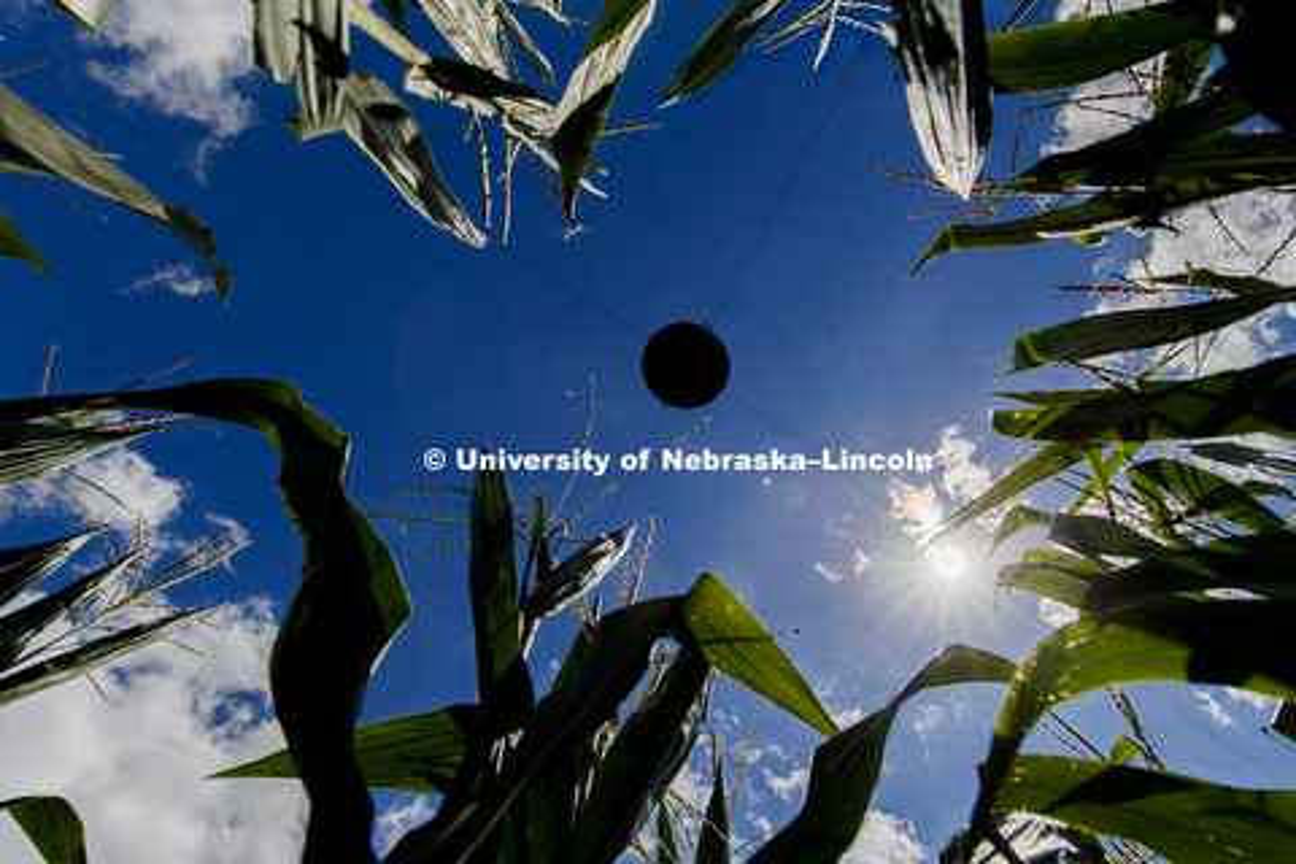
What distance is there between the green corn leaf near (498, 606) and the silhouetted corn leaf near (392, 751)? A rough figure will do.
0.37m.

